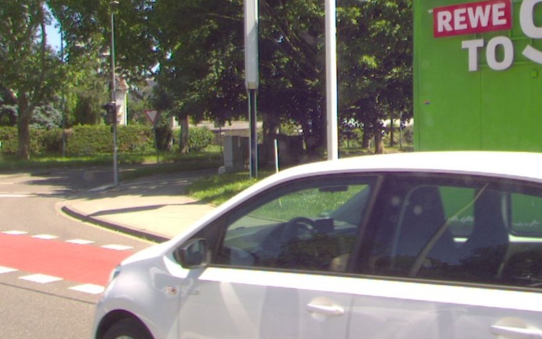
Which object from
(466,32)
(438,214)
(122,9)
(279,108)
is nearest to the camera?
(438,214)

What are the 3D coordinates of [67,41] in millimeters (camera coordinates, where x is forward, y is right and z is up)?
(53048, -15845, 9876)

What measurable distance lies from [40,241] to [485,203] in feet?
30.0

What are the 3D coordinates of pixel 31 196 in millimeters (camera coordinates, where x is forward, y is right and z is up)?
(20478, -7050, -759)

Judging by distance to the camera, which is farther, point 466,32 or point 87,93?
point 87,93

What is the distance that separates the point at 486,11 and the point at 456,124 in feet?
5.65

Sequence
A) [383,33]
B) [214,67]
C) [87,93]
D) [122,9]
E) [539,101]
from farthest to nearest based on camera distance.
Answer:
[87,93] > [122,9] > [214,67] > [383,33] > [539,101]

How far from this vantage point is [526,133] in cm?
874

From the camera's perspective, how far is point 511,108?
889 cm

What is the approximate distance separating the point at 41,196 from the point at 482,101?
605 inches

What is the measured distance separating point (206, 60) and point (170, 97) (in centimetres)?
392

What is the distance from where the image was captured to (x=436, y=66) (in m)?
9.67

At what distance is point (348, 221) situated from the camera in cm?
428

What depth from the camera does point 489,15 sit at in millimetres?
8915

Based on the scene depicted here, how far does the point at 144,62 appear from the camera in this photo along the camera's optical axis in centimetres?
5189

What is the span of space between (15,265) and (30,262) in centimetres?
29

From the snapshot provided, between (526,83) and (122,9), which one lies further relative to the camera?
(122,9)

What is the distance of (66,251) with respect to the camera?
32.2 feet

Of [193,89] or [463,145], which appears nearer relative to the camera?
[463,145]

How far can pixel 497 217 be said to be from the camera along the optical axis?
3.00m

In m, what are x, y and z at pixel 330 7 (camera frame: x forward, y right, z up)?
(13.83, 1.36, 3.47)

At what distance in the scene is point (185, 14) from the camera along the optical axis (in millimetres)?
22629

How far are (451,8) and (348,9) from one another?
7.32 meters
